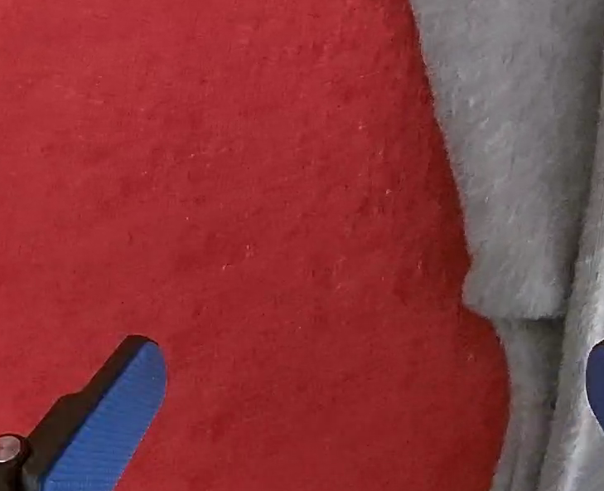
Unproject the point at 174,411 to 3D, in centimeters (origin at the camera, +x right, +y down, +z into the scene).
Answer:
(-4.2, 5.3, 15.5)

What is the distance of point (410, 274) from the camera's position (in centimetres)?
15.4

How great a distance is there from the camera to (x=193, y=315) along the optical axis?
15.4 cm

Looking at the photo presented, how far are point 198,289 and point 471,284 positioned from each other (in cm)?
8.4

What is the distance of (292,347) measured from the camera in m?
0.15

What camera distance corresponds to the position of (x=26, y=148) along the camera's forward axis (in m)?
0.15

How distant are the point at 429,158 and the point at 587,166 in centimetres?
5.3

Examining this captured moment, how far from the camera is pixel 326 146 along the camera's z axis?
0.15m

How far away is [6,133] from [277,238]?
0.10 m

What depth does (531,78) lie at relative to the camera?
0.15 meters

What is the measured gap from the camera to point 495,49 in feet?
0.50

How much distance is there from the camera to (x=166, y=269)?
15.3 centimetres

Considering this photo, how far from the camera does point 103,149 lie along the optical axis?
0.498ft

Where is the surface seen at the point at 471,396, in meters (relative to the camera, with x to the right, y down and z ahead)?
(0.053, 0.050, 0.154)

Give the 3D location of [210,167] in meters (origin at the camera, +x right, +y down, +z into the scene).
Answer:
(-0.028, -0.023, 0.153)

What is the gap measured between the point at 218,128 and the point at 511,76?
0.10 metres

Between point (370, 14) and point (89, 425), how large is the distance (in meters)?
0.14

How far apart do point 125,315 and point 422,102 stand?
11.5 centimetres
